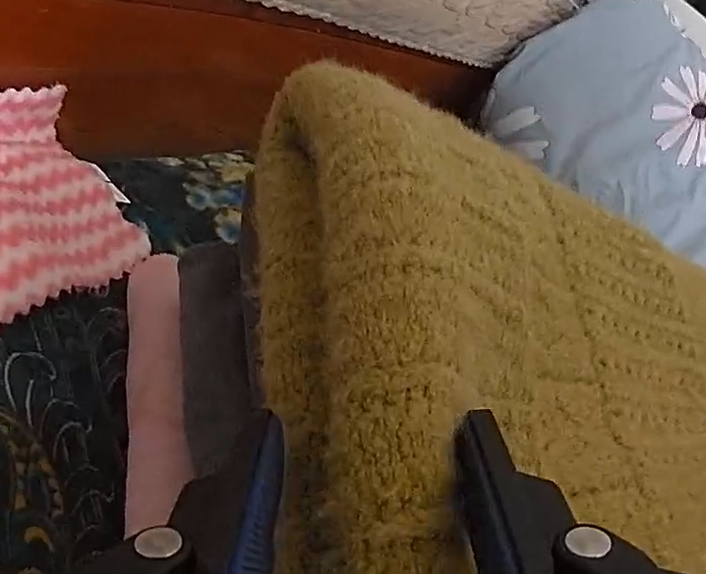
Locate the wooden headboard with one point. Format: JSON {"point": [12, 50]}
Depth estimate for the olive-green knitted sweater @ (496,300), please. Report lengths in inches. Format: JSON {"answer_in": 6.2}
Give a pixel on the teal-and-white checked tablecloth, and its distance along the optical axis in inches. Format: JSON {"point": null, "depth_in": null}
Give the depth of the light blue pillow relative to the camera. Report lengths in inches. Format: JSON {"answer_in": 27.9}
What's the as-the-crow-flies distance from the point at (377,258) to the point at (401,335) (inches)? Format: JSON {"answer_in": 0.8}
